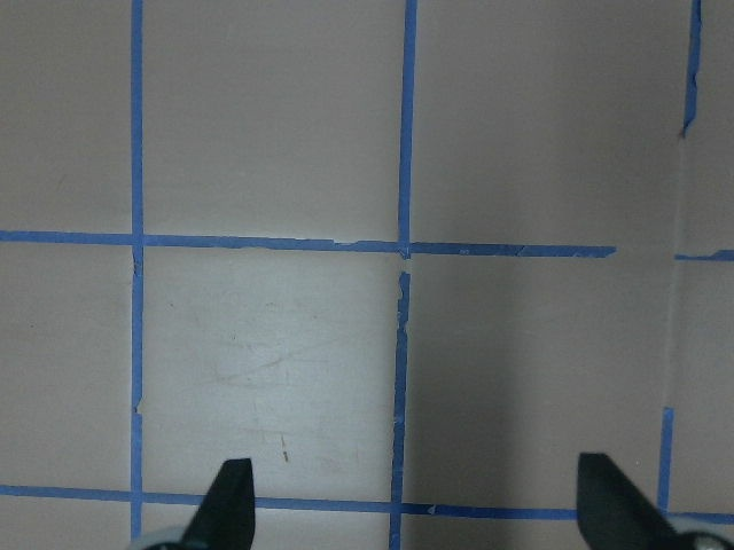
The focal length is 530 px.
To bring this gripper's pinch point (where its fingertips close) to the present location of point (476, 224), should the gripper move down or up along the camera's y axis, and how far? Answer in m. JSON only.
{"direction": "up", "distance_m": 0.102}

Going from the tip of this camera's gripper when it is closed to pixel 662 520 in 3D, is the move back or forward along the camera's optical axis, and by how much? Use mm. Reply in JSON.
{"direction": "back", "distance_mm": 48}

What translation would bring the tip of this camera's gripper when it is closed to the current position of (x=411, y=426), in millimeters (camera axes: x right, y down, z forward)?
(23, 79, 316)

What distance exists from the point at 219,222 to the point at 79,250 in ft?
0.42

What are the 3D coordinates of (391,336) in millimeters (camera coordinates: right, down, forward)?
(17, 55, 471)

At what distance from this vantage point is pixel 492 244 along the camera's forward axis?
0.46 m

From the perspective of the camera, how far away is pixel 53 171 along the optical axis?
470 mm

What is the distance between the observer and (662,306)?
463 millimetres

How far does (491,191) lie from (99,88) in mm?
355

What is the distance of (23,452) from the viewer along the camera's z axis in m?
0.49

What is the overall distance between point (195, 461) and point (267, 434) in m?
0.07

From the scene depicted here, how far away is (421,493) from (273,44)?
0.42 meters

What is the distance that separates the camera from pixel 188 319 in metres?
0.47

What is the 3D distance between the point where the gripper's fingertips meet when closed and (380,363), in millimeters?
314

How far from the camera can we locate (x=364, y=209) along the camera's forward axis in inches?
18.31

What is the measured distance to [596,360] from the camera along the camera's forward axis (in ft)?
1.53

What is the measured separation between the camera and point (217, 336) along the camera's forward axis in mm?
476

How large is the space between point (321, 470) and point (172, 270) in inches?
8.83

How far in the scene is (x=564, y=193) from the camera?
1.507 ft

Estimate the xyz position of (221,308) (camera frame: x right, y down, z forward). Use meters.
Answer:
(-0.134, 0.031, 0.474)

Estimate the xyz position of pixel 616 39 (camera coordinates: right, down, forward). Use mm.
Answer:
(208, -200, 450)

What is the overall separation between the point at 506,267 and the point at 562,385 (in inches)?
4.59
